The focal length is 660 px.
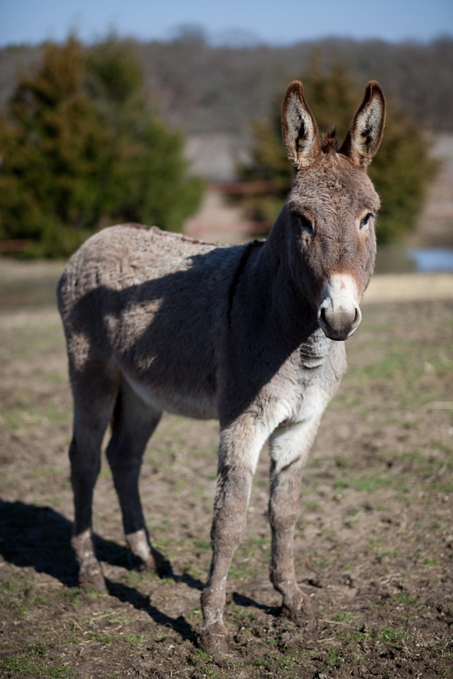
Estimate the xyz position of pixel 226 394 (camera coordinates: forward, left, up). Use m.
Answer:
(3.23, 0.00, -0.27)

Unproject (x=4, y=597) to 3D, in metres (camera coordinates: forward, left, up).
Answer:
(3.70, 1.25, -1.44)

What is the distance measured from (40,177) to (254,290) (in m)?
18.8

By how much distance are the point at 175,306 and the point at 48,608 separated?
5.89 ft

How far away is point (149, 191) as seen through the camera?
2177cm

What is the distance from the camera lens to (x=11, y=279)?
17.0 meters

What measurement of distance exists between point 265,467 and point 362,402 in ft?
5.45

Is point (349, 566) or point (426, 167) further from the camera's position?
point (426, 167)

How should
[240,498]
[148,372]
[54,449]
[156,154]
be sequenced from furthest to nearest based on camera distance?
1. [156,154]
2. [54,449]
3. [148,372]
4. [240,498]

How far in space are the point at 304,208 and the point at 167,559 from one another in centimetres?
239

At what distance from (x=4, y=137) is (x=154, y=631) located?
20.0 metres

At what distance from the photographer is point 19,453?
5762mm

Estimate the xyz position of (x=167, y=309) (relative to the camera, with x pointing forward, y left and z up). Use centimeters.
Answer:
(375, 34, 17)

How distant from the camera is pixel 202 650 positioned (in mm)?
3104

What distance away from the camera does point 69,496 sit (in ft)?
16.6

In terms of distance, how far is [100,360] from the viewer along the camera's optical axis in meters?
3.99

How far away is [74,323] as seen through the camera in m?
4.09

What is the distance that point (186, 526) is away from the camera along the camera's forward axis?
4539 millimetres

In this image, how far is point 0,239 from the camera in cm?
2112

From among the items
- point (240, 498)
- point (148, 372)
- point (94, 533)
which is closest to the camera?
point (240, 498)

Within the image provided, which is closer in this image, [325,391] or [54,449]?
[325,391]

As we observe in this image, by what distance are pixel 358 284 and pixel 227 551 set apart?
1.42m
